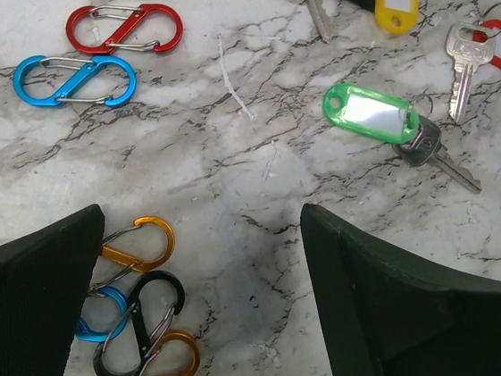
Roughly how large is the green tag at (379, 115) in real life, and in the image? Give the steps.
Physical size ≈ 5.0 cm
Opposite edges: (324, 99), (418, 127)
Size in pixels = √((418 - 324)² + (127 - 99)²) = 98 px
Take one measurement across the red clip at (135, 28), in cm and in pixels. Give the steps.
Physical size ≈ 5.1 cm
Opposite edges: (66, 30), (182, 27)
Size in pixels = √((182 - 66)² + (30 - 27)²) = 116 px
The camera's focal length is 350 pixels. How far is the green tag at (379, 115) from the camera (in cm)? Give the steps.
Depth = focal length × physical size / size in pixels = 350 × 5.0 / 98 = 17.9 cm
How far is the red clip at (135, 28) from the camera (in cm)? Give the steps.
Depth = focal length × physical size / size in pixels = 350 × 5.1 / 116 = 15.4 cm
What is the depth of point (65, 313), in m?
0.112
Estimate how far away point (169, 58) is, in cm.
16.2
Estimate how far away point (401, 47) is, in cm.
17.8
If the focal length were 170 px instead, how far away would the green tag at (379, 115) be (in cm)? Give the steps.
Depth = focal length × physical size / size in pixels = 170 × 5.0 / 98 = 8.7 cm
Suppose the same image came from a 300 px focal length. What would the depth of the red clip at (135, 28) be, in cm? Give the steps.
Depth = focal length × physical size / size in pixels = 300 × 5.1 / 116 = 13.2 cm
